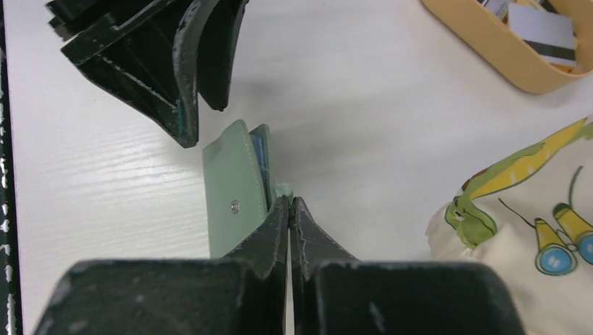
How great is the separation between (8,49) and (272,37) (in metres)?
0.221

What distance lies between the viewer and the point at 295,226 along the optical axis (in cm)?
10.4

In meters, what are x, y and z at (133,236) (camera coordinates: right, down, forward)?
(-0.124, 0.052, 0.237)

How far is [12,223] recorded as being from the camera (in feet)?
0.744

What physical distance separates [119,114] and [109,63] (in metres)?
0.099

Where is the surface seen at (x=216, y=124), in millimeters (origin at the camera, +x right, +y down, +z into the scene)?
(-67, -36, 266)

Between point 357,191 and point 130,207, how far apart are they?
18.4 cm

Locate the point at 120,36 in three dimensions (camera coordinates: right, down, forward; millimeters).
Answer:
(-81, -61, 144)

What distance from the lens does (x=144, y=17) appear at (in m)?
0.139

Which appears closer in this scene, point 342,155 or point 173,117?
point 173,117

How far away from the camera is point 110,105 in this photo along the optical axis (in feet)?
0.845

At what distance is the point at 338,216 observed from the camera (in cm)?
26.3

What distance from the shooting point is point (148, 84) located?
0.179m

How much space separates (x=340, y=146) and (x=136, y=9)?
0.185 meters

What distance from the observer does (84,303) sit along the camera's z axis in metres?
0.031

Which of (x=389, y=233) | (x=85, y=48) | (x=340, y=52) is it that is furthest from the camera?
(x=340, y=52)

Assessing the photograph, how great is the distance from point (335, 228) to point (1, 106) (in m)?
0.284

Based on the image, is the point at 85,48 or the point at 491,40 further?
the point at 491,40

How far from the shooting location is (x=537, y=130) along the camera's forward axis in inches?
12.26

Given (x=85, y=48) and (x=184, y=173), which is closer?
(x=85, y=48)

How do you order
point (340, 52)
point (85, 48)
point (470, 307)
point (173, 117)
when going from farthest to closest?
point (340, 52), point (173, 117), point (85, 48), point (470, 307)

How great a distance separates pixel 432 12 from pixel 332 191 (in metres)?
0.221

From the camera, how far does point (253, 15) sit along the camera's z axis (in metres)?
0.297
